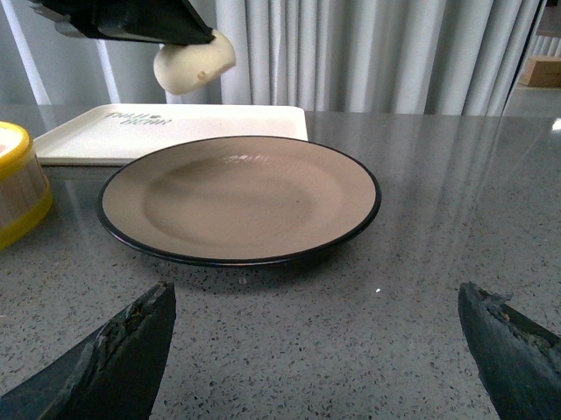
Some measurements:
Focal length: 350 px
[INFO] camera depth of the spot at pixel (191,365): 19.2 cm
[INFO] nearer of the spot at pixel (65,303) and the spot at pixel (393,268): The spot at pixel (65,303)
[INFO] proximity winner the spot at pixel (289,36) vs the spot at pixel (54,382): The spot at pixel (54,382)
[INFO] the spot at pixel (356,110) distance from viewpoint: 69.8 cm
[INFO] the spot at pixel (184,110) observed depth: 66.6 cm
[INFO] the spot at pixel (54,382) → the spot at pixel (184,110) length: 66.1 cm
